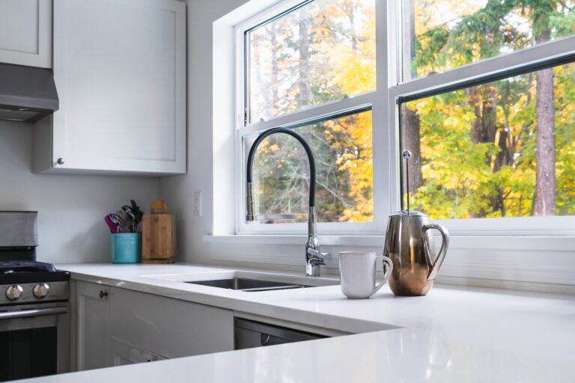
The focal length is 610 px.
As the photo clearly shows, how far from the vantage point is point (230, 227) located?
3027mm

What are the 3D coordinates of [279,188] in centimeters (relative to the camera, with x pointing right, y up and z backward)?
(-4, 1, -277)

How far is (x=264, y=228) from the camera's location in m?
2.82

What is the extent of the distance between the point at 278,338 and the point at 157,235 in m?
1.83

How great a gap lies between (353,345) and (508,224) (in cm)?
101

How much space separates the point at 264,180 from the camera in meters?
2.88

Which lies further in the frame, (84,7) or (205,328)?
(84,7)

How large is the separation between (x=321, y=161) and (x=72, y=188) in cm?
147

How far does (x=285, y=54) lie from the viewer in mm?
2787

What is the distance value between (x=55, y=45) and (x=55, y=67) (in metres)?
0.10

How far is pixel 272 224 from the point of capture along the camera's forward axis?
9.04 feet

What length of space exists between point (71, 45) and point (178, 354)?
1.77m

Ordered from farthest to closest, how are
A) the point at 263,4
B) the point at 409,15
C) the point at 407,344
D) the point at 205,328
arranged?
the point at 263,4, the point at 409,15, the point at 205,328, the point at 407,344

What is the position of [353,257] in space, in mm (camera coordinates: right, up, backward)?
(161, -163, -1486)

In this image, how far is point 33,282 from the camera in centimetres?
240

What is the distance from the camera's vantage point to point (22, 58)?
274 cm

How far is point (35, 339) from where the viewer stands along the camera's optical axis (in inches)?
95.1

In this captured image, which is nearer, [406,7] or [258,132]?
[406,7]

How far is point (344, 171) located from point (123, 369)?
5.59 feet

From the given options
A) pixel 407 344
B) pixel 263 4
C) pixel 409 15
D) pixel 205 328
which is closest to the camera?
pixel 407 344

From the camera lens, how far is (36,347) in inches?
95.4

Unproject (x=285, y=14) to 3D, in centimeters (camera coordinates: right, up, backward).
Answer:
(-1, 81, -276)

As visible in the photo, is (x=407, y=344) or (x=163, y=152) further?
(x=163, y=152)
